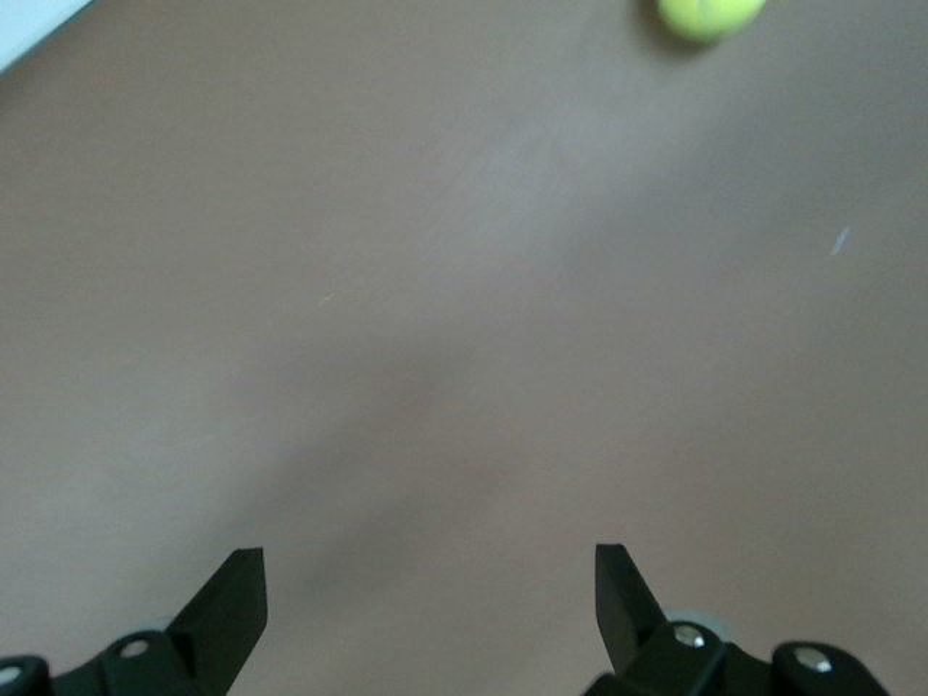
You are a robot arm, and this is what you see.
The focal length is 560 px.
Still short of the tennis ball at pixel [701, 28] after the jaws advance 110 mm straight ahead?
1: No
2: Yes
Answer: 2
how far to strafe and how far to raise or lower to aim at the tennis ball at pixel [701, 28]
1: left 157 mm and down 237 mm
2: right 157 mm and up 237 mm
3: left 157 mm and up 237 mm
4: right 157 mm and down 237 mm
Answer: 2
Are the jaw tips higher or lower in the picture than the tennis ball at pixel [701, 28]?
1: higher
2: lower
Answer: 2
